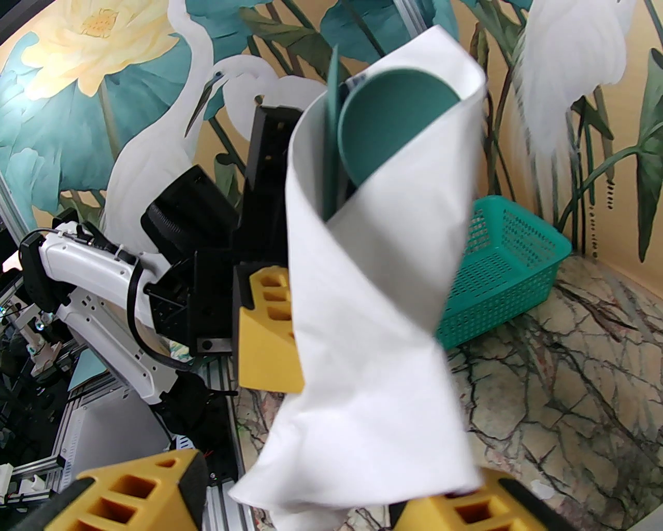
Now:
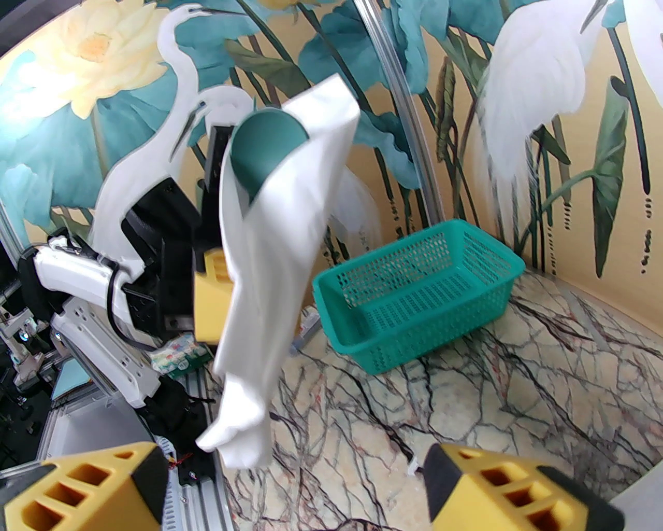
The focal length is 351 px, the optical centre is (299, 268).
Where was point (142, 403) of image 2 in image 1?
[157, 399]
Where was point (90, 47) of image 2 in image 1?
[95, 24]
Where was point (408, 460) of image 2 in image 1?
hidden
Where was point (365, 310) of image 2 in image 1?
hidden
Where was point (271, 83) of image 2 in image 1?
[292, 51]
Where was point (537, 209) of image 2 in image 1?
[579, 187]
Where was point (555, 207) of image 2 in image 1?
[598, 185]
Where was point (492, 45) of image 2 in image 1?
[527, 11]
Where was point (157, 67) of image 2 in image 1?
[168, 38]
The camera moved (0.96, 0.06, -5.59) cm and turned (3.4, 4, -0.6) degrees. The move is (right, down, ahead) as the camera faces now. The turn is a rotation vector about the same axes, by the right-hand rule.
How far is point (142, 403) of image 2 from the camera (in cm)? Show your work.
Same point in image 1: (157, 399)
Lens distortion: too large to triangulate
Estimated depth ≈ 46.2 cm
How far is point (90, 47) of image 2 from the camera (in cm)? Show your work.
Same point in image 1: (95, 24)
Lens distortion: too large to triangulate
Estimated depth ≈ 52.8 cm
